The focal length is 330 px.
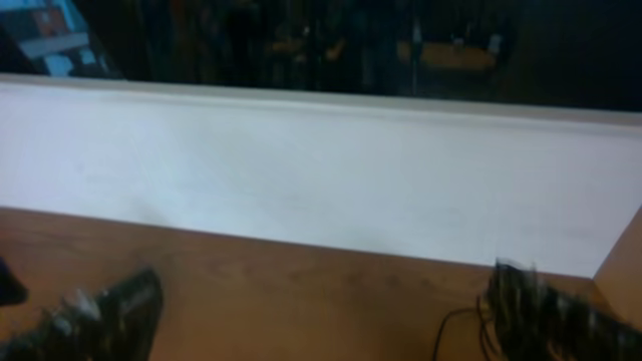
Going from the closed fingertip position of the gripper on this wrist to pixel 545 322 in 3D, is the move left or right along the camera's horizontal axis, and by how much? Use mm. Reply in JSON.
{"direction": "right", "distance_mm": 50}

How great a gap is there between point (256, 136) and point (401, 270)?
0.452 metres

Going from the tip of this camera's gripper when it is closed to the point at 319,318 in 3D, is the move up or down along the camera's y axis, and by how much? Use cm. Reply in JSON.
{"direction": "down", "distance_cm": 24.7}

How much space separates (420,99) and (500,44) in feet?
0.531

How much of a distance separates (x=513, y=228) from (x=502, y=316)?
29.14 inches

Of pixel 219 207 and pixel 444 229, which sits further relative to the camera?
pixel 219 207

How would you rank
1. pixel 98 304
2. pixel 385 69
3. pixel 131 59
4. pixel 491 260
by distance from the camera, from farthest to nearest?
pixel 491 260
pixel 131 59
pixel 385 69
pixel 98 304

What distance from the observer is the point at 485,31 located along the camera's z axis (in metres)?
0.569

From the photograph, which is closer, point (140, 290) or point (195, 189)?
point (140, 290)

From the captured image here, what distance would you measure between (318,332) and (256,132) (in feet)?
1.373

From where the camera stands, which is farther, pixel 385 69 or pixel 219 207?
pixel 219 207

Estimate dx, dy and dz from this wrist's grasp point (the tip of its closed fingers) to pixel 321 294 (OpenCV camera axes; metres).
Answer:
(0.008, 0.215, 0.610)

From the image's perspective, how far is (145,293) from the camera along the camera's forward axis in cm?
8.5

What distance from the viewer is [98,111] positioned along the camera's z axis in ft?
2.332

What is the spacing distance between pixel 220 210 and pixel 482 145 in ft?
1.993

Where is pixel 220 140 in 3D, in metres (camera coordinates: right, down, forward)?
(-0.212, -0.082, 0.705)

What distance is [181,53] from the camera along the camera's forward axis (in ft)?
2.206

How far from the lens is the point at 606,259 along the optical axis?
71.9cm

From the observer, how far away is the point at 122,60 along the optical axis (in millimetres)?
698

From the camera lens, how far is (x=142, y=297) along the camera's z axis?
83 millimetres

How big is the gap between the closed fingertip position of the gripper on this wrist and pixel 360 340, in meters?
0.595

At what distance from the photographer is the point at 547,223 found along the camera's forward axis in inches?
27.42

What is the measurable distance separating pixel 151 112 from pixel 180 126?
2.53 inches

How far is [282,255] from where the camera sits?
80.1cm

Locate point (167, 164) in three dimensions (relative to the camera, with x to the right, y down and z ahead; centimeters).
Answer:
(-35.4, -3.3, 76.1)

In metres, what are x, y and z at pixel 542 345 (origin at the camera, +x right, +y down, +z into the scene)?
(0.051, 0.038, 0.074)

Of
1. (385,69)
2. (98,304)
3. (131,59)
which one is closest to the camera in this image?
(98,304)
